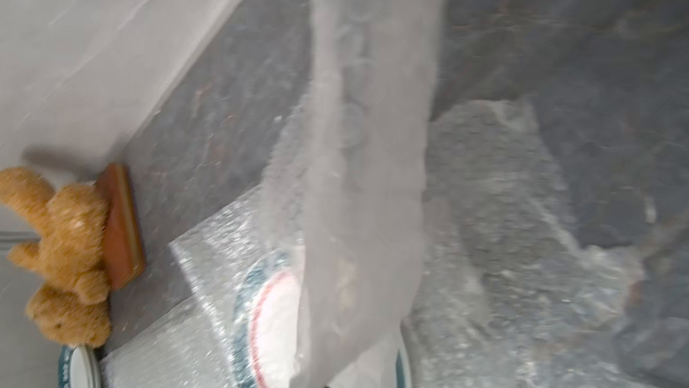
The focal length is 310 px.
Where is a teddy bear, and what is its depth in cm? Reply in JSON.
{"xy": [67, 310], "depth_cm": 52.9}
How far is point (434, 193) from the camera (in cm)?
24.7
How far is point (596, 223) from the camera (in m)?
0.19
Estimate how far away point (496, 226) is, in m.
0.22
